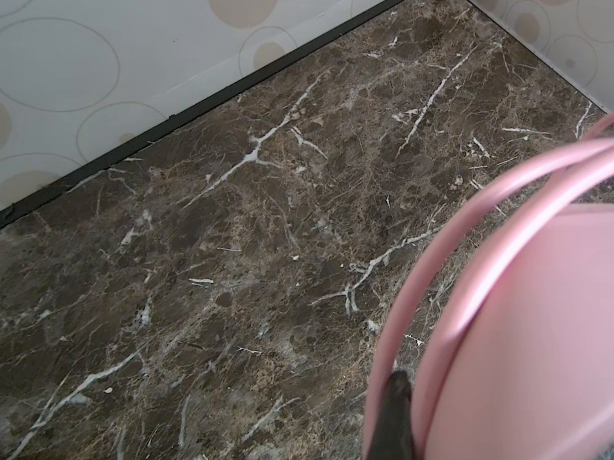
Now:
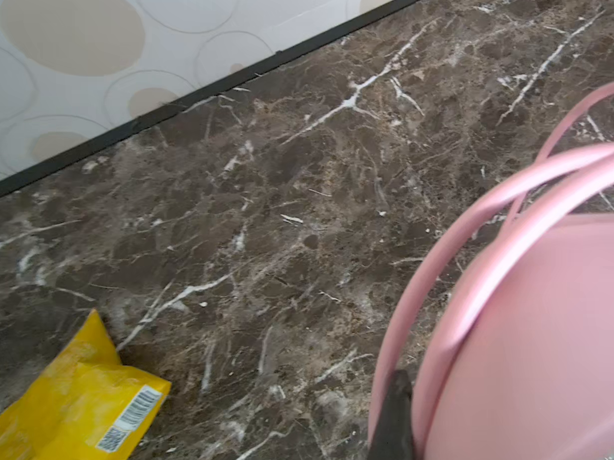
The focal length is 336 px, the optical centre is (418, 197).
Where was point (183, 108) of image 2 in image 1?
[67, 187]
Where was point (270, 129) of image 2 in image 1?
[169, 195]
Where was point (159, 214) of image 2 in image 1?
[47, 305]
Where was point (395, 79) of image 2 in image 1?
[295, 128]
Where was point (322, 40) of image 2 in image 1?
[217, 100]
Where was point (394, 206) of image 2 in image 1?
[306, 249]
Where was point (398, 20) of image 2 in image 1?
[293, 73]
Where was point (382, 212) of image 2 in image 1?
[295, 256]
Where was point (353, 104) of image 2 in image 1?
[255, 157]
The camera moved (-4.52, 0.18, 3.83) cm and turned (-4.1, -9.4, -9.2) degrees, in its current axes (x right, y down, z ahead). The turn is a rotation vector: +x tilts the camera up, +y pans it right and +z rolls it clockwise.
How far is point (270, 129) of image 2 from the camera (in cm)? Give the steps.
In image 1: (169, 195)
Lens distortion: small
Without the rotation = (169, 195) rotated by (4.1, 9.4, 9.2) degrees = (249, 140)
Disparity in x = 249 − 270 = -21 px
Pixels from centre = 249 − 418 = -169 px
Depth = (focal length × move right − pixels from centre × move ahead) ÷ disparity = (336 × (-4.52) − (-169) × 3.83) ÷ (-21) = (-1518.72 − (-647.27)) ÷ (-21) = -871.45 ÷ (-21) = 41.5 cm
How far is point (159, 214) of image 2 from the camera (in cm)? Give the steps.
In image 1: (47, 305)
Lens distortion: small, but non-square pixels can throw off triangulation
Estimated depth ≈ 37.8 cm
